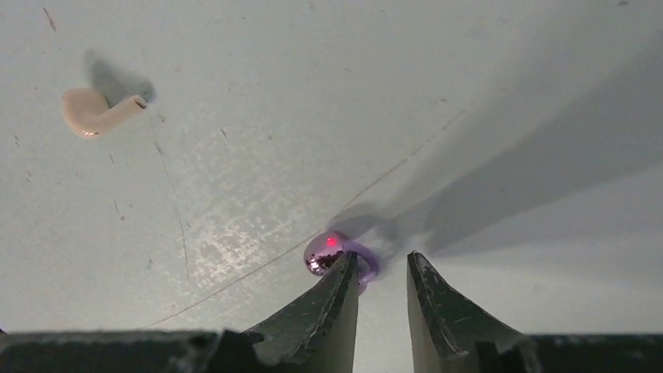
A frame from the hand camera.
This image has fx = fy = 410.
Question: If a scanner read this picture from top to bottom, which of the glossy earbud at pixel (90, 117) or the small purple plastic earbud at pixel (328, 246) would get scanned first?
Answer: the glossy earbud

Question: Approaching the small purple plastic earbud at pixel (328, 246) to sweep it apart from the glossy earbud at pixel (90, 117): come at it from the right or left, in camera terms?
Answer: left

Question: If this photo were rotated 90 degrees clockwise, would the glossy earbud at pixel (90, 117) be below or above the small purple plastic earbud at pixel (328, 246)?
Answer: above

